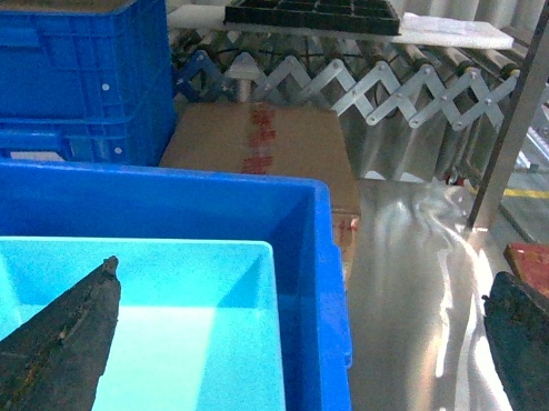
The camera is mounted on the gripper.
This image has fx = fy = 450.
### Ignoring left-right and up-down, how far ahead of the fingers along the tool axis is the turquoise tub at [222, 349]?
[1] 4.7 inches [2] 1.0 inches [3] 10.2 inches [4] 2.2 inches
3

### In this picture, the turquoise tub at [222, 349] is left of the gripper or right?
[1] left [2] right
1

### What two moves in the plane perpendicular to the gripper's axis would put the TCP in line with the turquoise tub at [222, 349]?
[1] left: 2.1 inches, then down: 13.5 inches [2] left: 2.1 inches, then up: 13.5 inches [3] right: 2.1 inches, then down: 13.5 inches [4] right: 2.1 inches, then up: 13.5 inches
1

